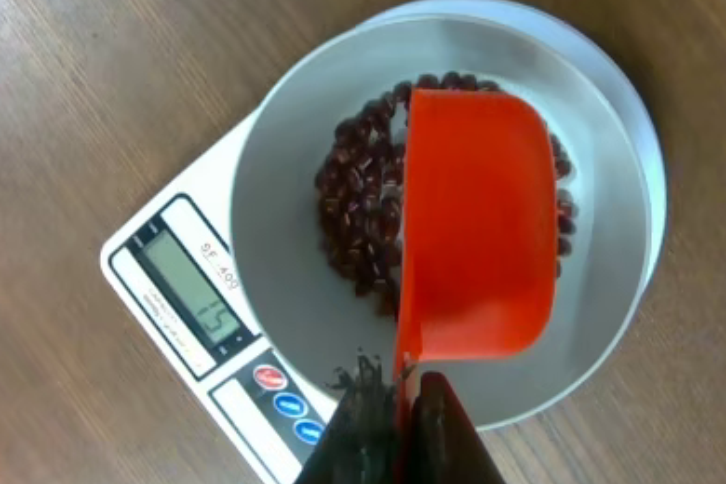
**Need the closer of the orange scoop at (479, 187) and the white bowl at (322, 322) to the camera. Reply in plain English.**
That's the orange scoop.

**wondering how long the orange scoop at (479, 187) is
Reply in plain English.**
I make the orange scoop at (479, 187) about 5.3 centimetres.

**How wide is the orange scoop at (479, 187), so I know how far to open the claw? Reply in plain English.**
It's about 3.0 centimetres across.

